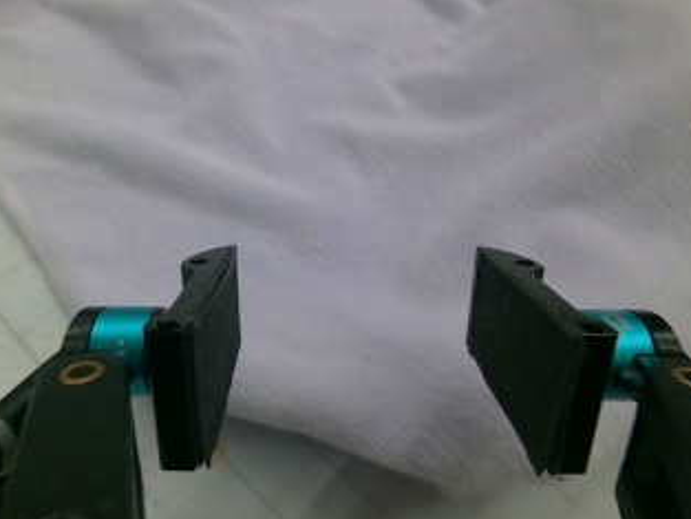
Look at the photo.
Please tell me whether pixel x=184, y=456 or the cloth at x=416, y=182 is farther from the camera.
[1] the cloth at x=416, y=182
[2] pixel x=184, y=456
1
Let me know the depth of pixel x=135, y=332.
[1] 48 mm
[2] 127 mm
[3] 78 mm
3
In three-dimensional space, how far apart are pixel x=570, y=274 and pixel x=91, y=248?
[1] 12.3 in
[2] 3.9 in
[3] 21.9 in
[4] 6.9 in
4
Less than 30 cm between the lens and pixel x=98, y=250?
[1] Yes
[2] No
1
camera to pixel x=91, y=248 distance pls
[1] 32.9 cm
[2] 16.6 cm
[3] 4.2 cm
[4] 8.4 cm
2
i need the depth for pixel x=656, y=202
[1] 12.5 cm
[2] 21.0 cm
2
